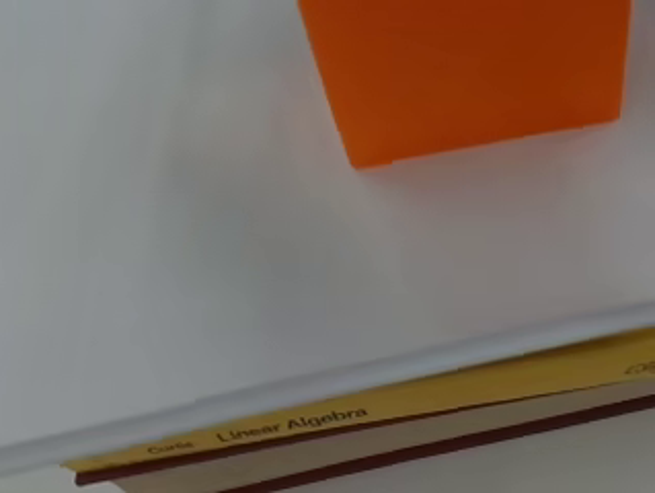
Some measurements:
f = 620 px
**Question:** Is the spot at pixel (409,463) farther from the camera than the spot at pixel (573,374)?
**Answer:** yes

